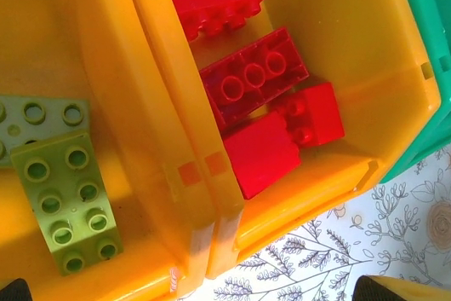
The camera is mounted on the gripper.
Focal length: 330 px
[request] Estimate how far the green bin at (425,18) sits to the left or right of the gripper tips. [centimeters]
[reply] 10.5 to the right
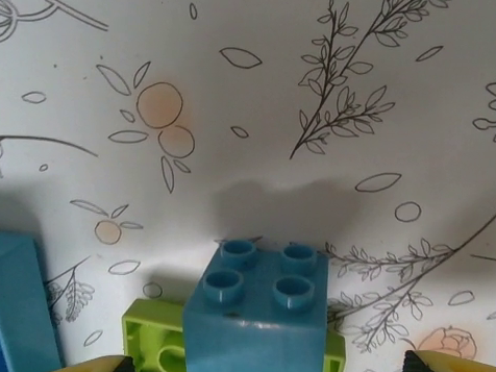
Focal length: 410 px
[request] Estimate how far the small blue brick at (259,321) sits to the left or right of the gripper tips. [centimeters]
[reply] 0.2 to the left
